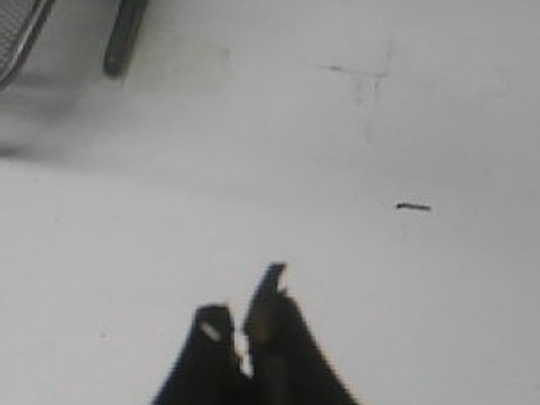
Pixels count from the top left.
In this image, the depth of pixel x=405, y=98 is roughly 0.419 m.
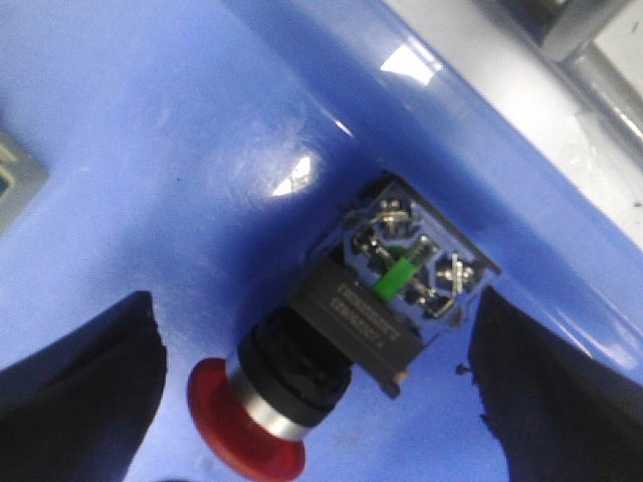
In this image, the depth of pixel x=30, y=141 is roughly 0.144 m.
